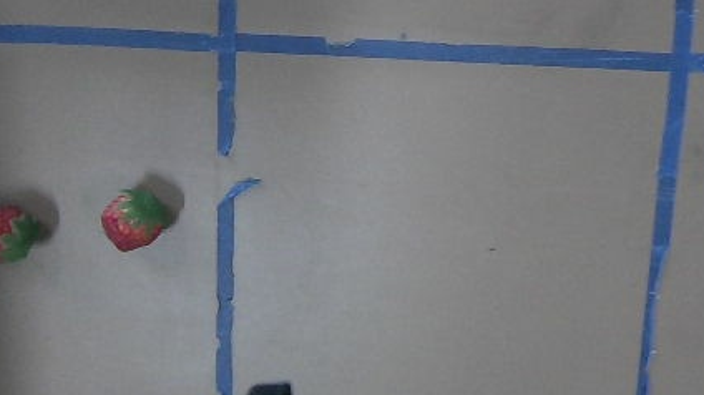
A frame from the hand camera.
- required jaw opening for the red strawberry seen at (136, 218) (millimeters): 31
